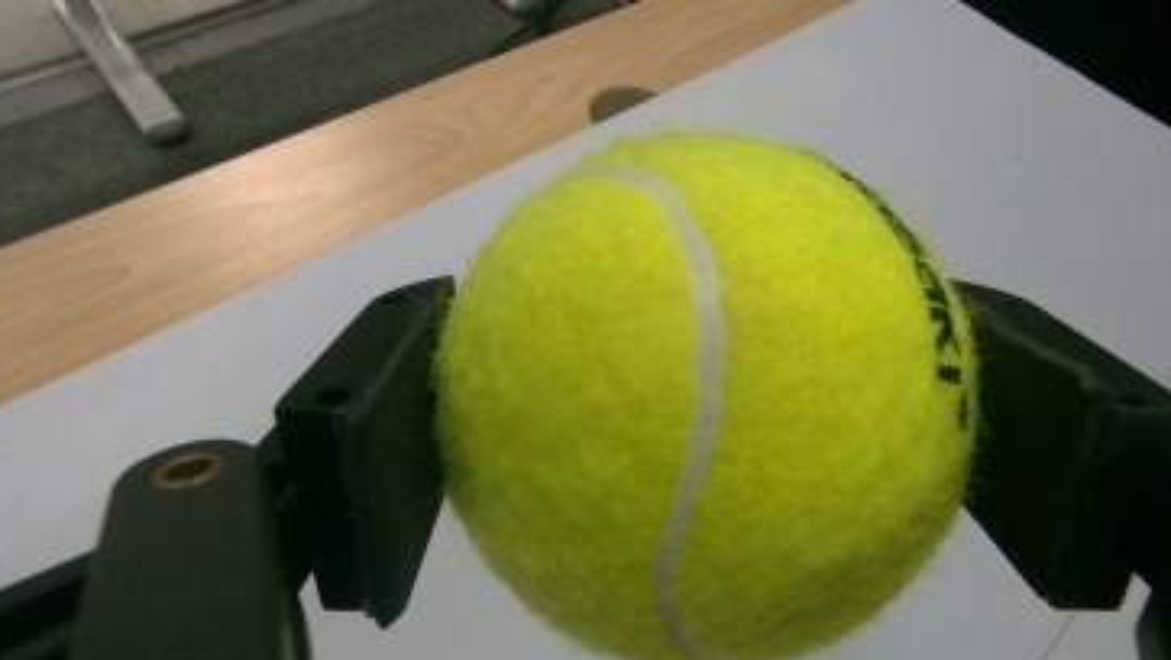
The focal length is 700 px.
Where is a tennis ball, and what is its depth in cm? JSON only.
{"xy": [706, 363], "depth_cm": 7.4}
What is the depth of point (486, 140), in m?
0.378
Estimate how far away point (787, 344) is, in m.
0.075
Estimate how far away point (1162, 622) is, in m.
0.074
